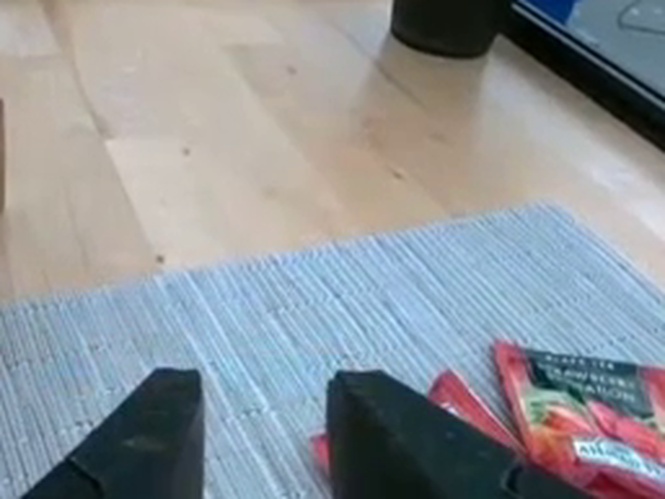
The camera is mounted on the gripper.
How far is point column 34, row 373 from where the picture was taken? About 261 millimetres
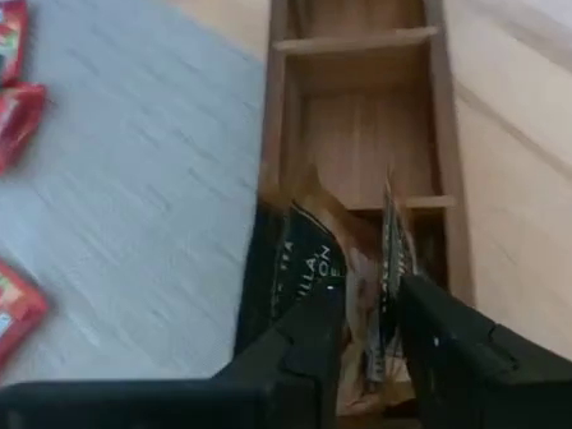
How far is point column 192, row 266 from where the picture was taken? About 213 millimetres
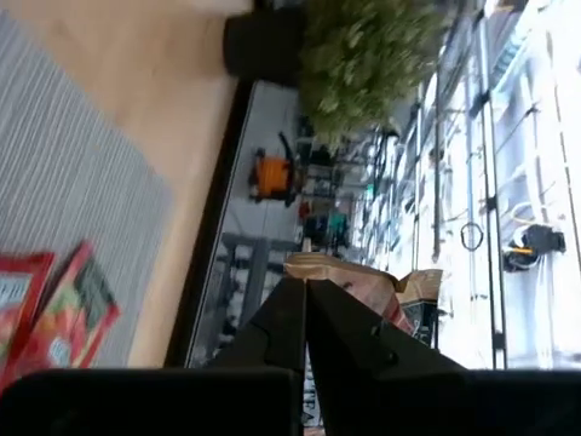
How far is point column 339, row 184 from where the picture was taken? About 4908 millimetres
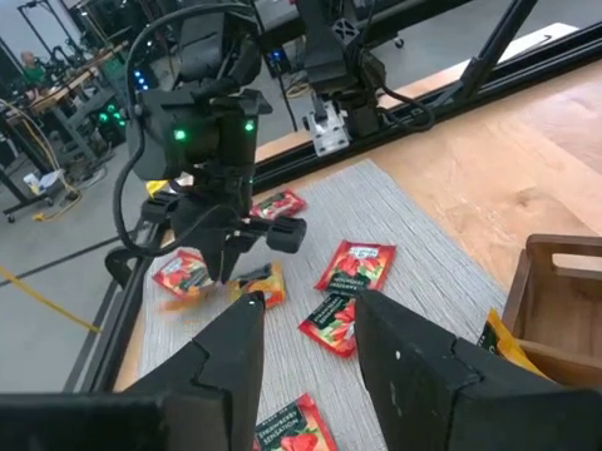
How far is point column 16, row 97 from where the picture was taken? About 3649 millimetres
